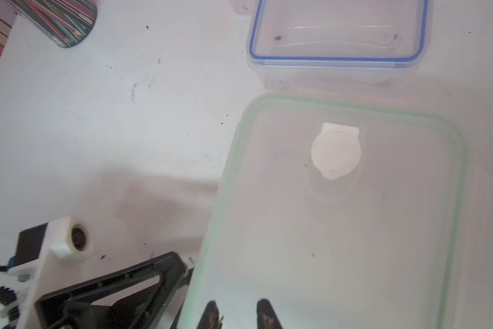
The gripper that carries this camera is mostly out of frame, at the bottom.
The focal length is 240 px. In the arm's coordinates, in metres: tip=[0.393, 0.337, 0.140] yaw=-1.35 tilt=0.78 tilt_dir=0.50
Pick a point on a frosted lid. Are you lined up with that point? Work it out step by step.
Frosted lid: pixel (344, 18)
Where the gripper would land if lowered vertically: (275, 280)
Error right in the image ≈ 0.083 m
Error up in the image ≈ 0.245 m
Image right, in the arm's axes = (cos(yaw), sin(yaw)) = (cos(-1.35), sin(-1.35)) = (0.219, -0.976)
Image up, in the arm's axes = (-sin(yaw), cos(yaw)) = (0.976, 0.219)
Move = error right × image right + error up × image up = 0.083 × (0.219, -0.976) + 0.245 × (0.976, 0.219) = (0.257, -0.027) m
Goal = tip + move = (0.393, 0.337) + (0.257, -0.027) = (0.650, 0.310) m
Length of the move = √(0.257² + (-0.027)²) = 0.258 m
Lined up (within 0.02 m)? 0.258 ≥ 0.02, so no
